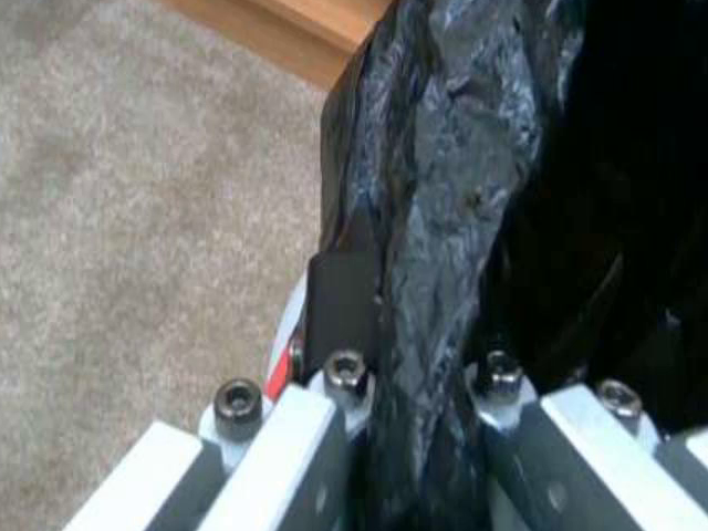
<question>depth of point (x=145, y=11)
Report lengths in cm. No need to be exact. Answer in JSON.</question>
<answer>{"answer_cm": 60}</answer>
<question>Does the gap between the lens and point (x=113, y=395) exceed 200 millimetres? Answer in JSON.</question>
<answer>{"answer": true}</answer>
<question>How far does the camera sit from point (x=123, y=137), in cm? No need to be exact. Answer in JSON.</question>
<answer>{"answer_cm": 50}</answer>
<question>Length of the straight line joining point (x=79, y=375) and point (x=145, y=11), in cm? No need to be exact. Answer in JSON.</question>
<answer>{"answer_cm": 36}</answer>
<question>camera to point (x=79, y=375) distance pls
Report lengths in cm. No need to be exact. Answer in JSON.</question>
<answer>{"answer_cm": 38}</answer>
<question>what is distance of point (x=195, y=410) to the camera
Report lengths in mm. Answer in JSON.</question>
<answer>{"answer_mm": 393}</answer>
